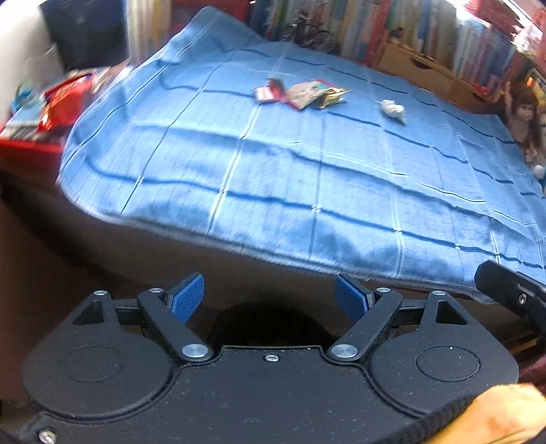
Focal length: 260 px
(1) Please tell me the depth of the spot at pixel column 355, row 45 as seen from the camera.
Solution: 58.6 centimeters.
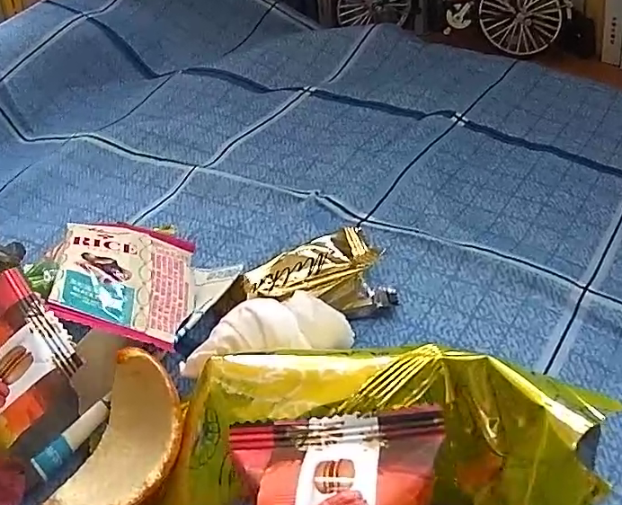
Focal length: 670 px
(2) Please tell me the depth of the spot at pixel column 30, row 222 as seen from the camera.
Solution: 36.3 centimeters.
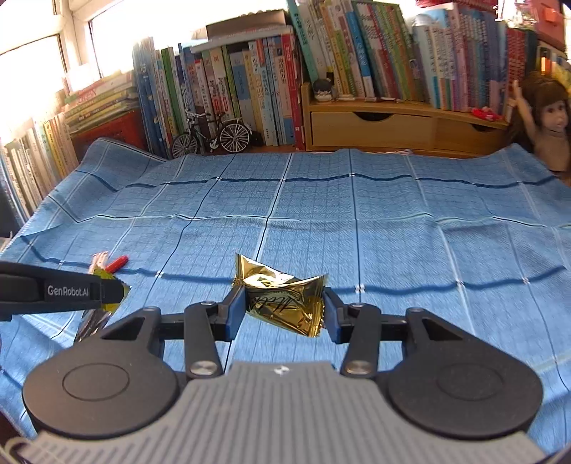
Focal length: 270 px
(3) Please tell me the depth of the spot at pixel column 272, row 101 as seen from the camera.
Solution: 49.7 centimeters.
